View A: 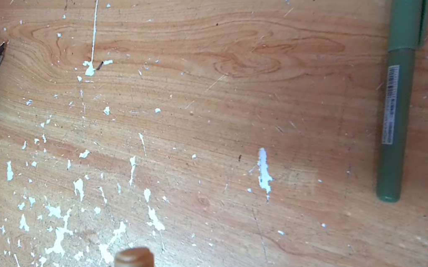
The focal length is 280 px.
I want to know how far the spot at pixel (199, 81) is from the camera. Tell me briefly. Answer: Somewhere near 0.228 m.
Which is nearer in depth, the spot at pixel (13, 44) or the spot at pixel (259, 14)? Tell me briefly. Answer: The spot at pixel (259, 14) is the nearer one.
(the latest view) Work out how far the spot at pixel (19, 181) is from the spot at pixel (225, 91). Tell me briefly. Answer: They're about 0.227 m apart.
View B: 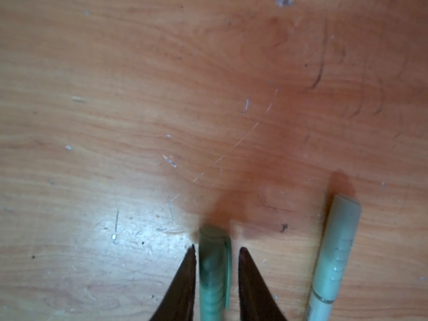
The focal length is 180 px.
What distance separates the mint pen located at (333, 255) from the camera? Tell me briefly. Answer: Depth: 0.096 m.
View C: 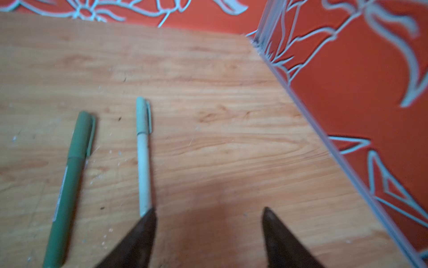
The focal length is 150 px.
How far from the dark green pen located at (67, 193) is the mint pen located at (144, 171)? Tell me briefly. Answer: 0.062 m or so.
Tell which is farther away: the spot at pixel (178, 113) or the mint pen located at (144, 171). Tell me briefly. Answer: The spot at pixel (178, 113) is further away.
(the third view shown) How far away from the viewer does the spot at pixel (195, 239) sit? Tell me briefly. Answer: About 0.133 m from the camera.
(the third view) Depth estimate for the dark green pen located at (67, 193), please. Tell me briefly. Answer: About 0.129 m.
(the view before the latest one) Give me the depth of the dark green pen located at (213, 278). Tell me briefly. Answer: 0.095 m, roughly.
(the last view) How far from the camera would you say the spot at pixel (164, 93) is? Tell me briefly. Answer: I'd estimate 0.236 m.
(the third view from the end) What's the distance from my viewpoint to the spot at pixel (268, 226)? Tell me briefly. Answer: About 0.210 m.
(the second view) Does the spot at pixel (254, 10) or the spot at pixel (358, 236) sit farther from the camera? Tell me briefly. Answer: I'd go with the spot at pixel (358, 236).
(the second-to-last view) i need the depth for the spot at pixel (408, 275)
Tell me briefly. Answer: Maybe 0.114 m.
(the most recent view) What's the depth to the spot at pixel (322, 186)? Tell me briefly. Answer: Close to 0.189 m.
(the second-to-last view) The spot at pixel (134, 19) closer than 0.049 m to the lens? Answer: No.
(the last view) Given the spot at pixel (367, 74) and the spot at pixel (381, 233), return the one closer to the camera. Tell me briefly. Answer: The spot at pixel (381, 233), I think.
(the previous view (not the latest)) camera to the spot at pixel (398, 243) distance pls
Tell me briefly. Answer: Roughly 0.108 m from the viewpoint.
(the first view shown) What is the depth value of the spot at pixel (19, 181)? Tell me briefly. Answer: The spot at pixel (19, 181) sits about 0.256 m away.
